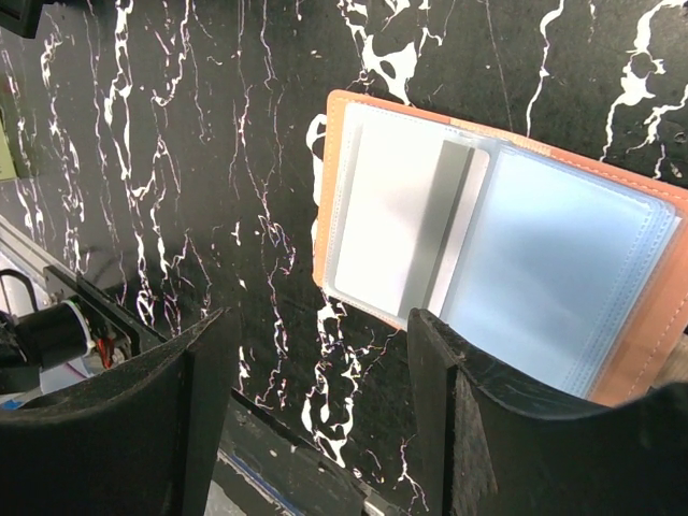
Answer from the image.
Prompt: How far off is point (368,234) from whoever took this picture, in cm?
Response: approx. 22 centimeters

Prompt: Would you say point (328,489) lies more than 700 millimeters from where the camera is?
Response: no

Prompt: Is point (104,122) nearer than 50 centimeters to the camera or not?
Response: yes

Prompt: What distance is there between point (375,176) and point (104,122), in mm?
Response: approx. 268 millimeters

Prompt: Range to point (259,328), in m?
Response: approx. 0.31 meters

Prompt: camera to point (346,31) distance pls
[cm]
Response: approx. 21 centimeters

